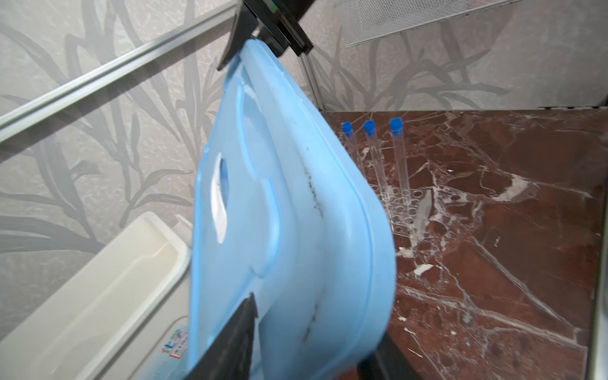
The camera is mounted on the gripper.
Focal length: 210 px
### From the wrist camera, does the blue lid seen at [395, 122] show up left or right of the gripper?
The blue lid seen at [395, 122]? right.

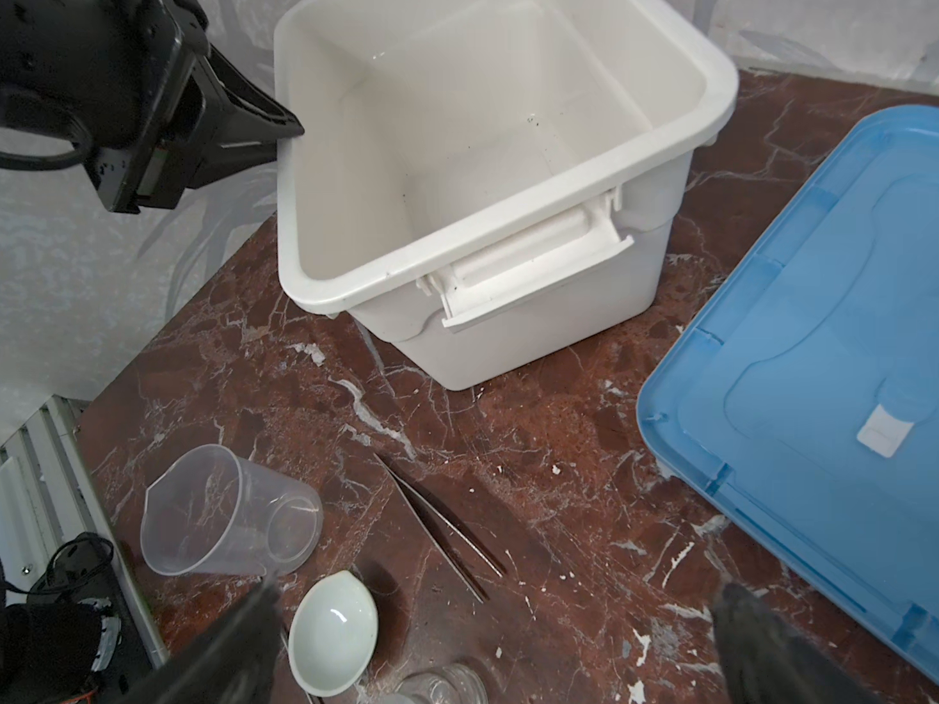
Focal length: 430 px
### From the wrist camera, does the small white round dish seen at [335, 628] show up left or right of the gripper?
The small white round dish seen at [335, 628]? left.

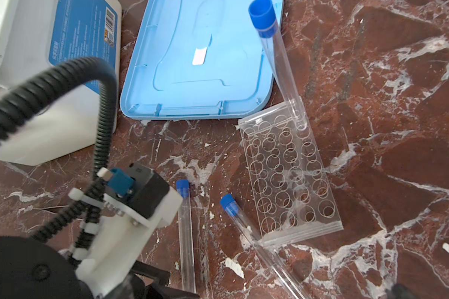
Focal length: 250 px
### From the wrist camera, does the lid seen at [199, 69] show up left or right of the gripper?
The lid seen at [199, 69]? left.

